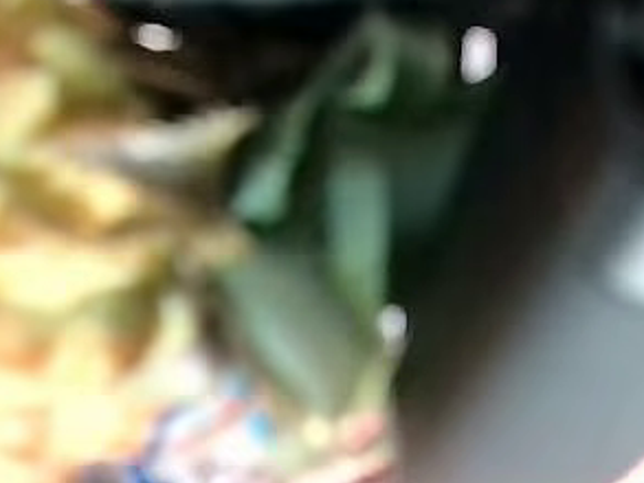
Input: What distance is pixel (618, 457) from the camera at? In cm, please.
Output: About 6.8 centimeters.
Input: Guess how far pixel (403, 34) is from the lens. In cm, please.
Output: Its depth is about 7.9 centimeters.
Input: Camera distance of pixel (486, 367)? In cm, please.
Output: Close to 7.3 centimeters.
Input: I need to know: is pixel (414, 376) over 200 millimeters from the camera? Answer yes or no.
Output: No
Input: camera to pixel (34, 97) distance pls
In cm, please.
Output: Somewhere near 11.0 centimeters.
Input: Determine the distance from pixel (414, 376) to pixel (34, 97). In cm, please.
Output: About 7.4 centimeters.
